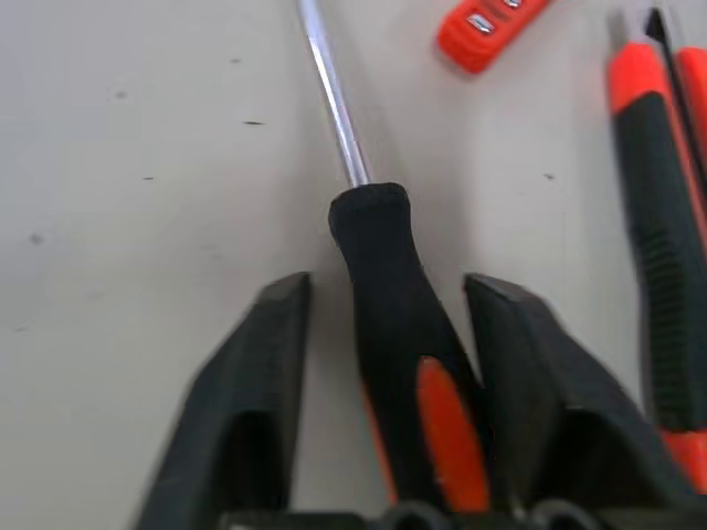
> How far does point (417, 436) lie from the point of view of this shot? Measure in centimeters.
8.3
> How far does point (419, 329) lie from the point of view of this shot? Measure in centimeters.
8.8
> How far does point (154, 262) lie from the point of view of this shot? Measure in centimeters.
9.4
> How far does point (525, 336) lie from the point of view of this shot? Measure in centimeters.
7.4
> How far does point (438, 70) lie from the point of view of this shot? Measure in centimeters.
11.4
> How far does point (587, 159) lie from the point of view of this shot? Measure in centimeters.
11.4
